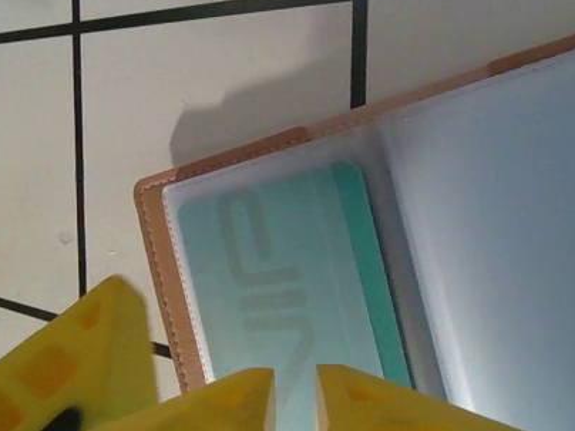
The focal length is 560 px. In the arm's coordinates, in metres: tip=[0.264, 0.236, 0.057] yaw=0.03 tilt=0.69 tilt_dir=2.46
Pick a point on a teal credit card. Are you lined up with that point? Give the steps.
Teal credit card: at (283, 252)
Going straight down, the gripper lands at: (381, 337)
Gap right in the image ≈ -0.023 m
Gap up in the image ≈ 0.018 m
Image right, in the arm's axes = (cos(yaw), sin(yaw)) = (cos(0.03), sin(0.03)) = (1.000, 0.030)
Image up, in the arm's axes = (-sin(yaw), cos(yaw)) = (-0.030, 1.000)
Move = gap right × image right + gap up × image up = -0.023 × (1.000, 0.030) + 0.018 × (-0.030, 1.000) = (-0.024, 0.017) m
New position = tip + move = (0.264, 0.236) + (-0.024, 0.017) = (0.240, 0.253) m
Distance to move = √((-0.024)² + 0.017²) = 0.029 m
Lined up (within 0.02 m)? 0.029 ≥ 0.02, so no
